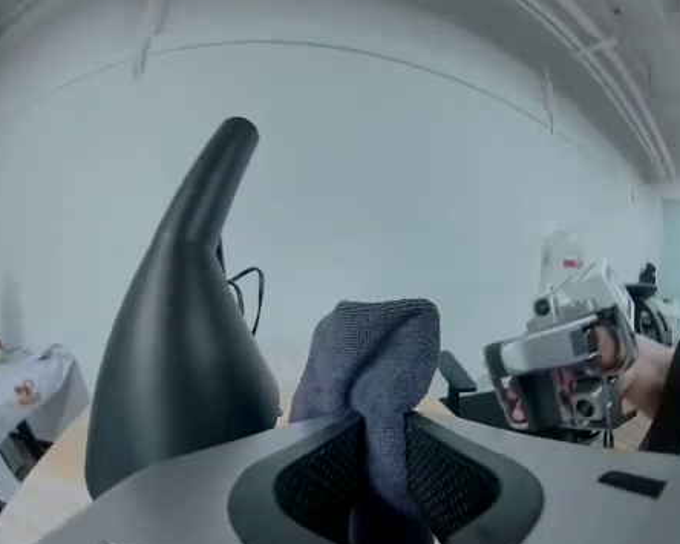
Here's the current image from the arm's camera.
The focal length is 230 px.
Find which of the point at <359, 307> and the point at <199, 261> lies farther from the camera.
the point at <199, 261>
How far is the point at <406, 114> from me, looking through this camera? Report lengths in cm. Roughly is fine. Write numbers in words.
one hundred two centimetres
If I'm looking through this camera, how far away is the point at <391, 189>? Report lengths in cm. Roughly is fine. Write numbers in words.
one hundred four centimetres
